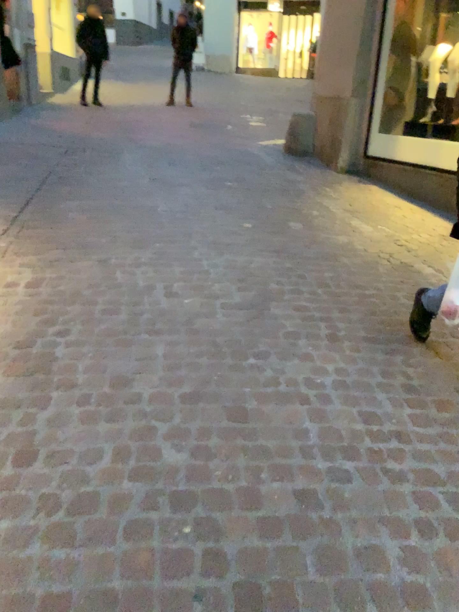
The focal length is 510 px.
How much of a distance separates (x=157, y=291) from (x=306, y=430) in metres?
1.32

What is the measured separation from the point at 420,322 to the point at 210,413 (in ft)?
4.31

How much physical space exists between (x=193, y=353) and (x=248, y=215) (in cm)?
224

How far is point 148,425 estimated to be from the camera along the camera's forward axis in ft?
6.12

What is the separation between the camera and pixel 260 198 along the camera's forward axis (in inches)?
190

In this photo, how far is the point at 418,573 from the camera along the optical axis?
1.42 m

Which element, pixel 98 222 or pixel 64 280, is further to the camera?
pixel 98 222

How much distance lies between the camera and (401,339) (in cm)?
271

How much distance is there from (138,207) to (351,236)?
1.78 meters

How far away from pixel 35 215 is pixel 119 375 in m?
2.38

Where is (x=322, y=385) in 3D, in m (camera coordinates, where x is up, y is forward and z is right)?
(-0.37, 2.22, 0.41)

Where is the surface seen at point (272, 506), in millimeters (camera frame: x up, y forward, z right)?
(-640, 1570, 136)

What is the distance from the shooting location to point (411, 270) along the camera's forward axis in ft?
11.9

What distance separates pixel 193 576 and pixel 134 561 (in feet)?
0.54

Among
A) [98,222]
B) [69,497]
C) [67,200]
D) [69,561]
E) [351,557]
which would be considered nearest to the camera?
[69,561]

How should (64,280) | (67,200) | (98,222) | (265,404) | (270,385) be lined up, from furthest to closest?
(67,200)
(98,222)
(64,280)
(270,385)
(265,404)

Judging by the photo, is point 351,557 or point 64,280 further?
point 64,280

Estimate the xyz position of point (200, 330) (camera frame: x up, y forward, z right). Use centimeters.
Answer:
(-15, 256, -14)

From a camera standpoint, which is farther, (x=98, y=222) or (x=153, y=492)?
(x=98, y=222)

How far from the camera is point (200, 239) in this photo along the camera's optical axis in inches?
146

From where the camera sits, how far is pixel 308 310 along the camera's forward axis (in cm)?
288

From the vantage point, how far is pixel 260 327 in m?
2.64

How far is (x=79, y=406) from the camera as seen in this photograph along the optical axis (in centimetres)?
195
